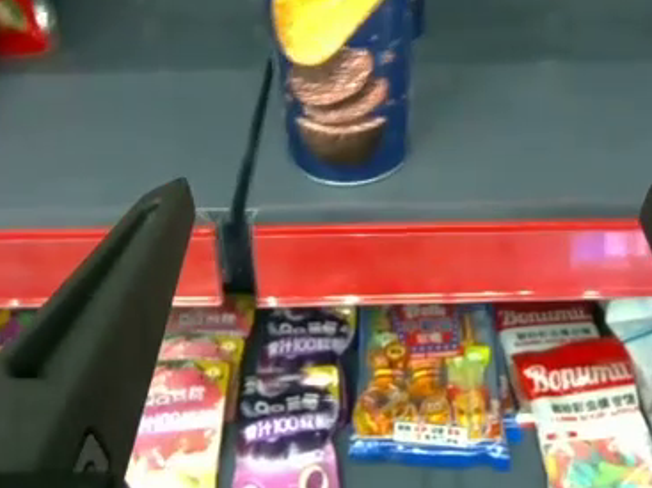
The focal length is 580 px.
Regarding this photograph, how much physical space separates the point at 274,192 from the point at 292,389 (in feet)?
1.375

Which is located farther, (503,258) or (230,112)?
(230,112)

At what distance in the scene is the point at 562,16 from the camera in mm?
410

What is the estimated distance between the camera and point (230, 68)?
382mm

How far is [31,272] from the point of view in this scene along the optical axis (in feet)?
0.982

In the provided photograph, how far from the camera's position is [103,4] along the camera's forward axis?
46.4 cm

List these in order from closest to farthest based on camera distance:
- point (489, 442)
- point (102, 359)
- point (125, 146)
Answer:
point (102, 359) → point (125, 146) → point (489, 442)

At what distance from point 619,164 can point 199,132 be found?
0.751ft

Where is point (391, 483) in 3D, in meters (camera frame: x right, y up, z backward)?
(0.068, -0.245, -0.593)

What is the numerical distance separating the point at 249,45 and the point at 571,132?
0.224m

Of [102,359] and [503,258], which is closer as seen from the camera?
[102,359]

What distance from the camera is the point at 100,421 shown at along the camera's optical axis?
0.281ft

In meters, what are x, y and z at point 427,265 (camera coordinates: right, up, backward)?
(0.049, -0.011, -0.277)

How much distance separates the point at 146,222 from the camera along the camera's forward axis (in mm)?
112

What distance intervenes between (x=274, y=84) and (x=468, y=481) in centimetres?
44.5

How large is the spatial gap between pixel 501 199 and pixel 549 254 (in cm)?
3.5

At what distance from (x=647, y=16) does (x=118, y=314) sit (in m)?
0.447

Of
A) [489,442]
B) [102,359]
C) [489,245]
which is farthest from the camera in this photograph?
[489,442]

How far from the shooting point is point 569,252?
0.876ft

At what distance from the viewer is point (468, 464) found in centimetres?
59.1

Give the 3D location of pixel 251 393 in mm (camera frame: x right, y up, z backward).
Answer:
(-83, -169, -669)

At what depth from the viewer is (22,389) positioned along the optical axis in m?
0.078
